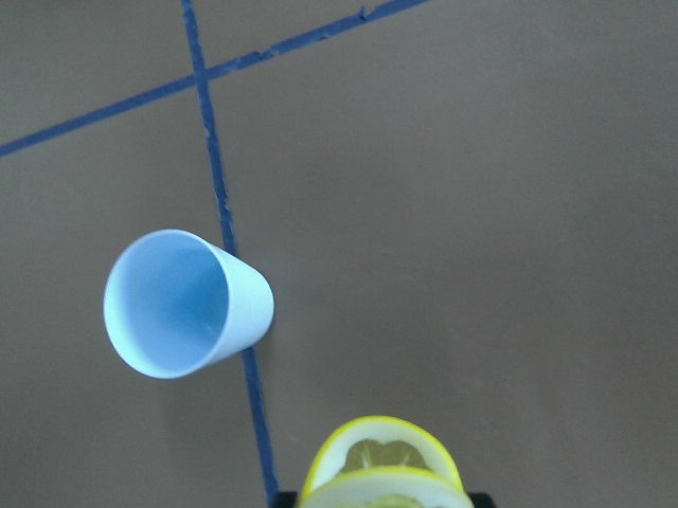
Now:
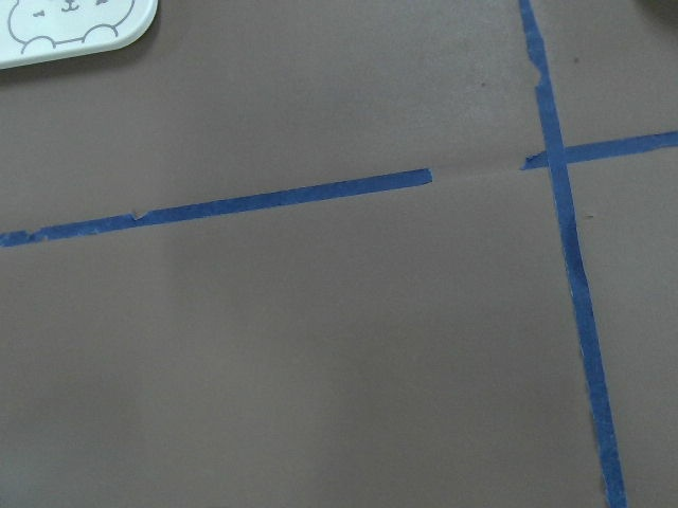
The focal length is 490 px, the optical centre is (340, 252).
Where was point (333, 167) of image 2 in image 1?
out of view
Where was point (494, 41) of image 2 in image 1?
out of view
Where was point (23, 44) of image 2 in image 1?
out of view
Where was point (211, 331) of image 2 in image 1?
[463, 96]
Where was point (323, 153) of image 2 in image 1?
out of view
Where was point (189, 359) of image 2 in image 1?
[445, 125]
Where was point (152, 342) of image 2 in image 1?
[404, 119]
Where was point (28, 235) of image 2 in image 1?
[260, 53]
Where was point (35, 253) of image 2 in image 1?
[271, 68]
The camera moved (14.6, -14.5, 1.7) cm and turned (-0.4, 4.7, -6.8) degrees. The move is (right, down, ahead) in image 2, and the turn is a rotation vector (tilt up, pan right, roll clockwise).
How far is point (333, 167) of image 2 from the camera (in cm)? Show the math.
Match in image 1: out of view, so can't triangulate
Depth ≈ 30.9 cm
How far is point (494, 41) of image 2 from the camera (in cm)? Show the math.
Match in image 1: out of view, so can't triangulate
Depth ≈ 30.3 cm
